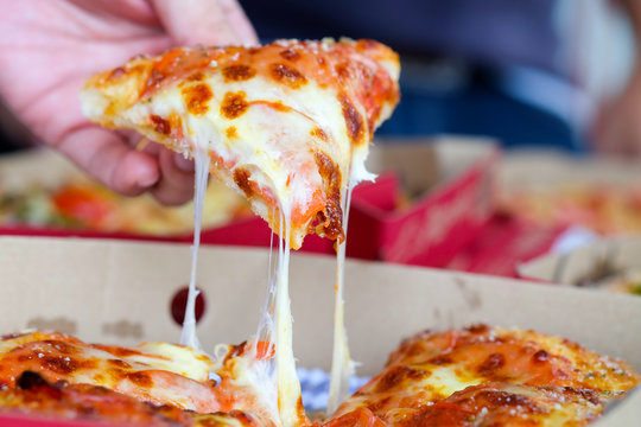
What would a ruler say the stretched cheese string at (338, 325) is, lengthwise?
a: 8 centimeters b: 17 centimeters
a
